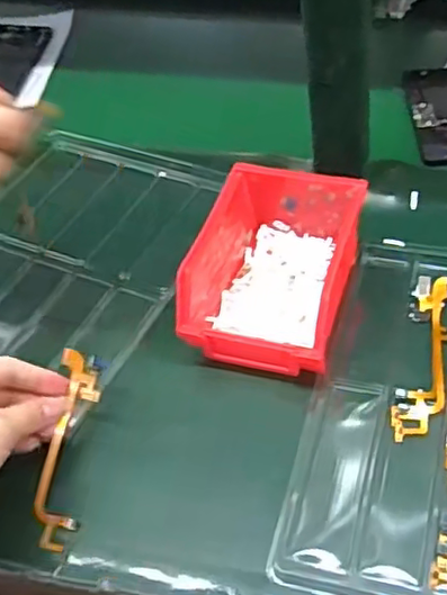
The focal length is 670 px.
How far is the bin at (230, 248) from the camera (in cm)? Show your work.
Edges: (290, 169), (250, 370)
Physical size ~ 14.9 cm
Size in pixels = sqrt((290 - 250)**2 + (370 - 169)**2) = 205 px
Distance = focal length * physical size / size in pixels = 670 * 14.9 / 205 = 48.7 cm
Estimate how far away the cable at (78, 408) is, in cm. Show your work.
Edges: (83, 354), (49, 552)
Physical size ~ 12.9 cm
Size in pixels = sqrt((83 - 49)**2 + (552 - 354)**2) = 201 px
Distance = focal length * physical size / size in pixels = 670 * 12.9 / 201 = 43.0 cm
